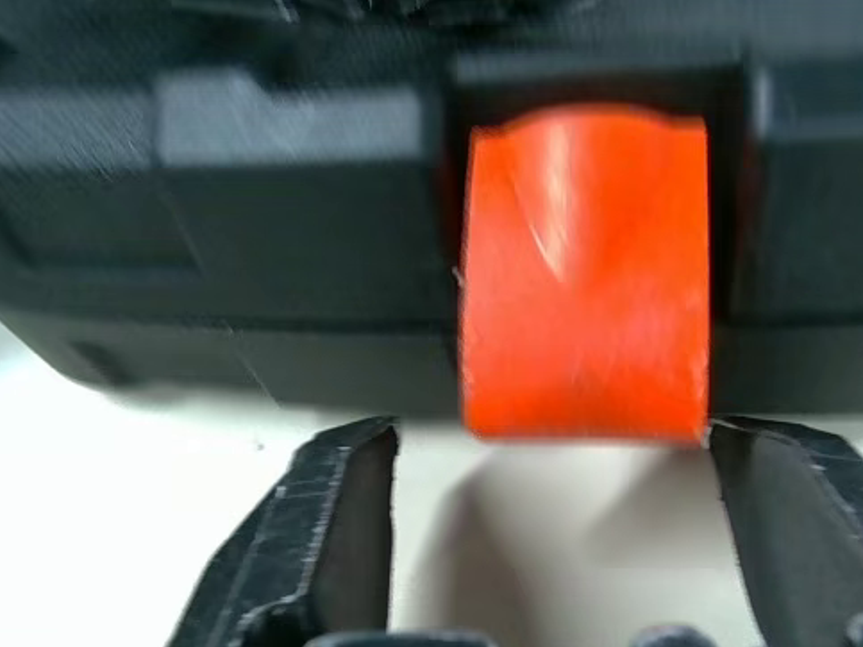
The length of the latch located at (586, 265) is about 4 cm.
Relative to the camera, the latch located at (586, 265) sits at a depth of 8 cm.
The true width of the latch located at (586, 265) is 3 cm.
